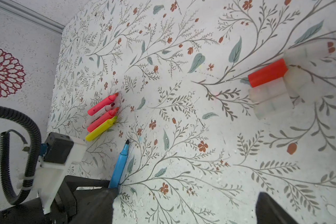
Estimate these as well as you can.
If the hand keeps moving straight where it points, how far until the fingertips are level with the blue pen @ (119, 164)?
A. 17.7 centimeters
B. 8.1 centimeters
A

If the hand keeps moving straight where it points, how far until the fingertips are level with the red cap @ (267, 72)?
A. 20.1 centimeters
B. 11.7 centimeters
B

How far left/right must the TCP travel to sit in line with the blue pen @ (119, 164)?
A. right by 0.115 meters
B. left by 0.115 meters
B

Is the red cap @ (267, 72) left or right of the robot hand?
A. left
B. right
B

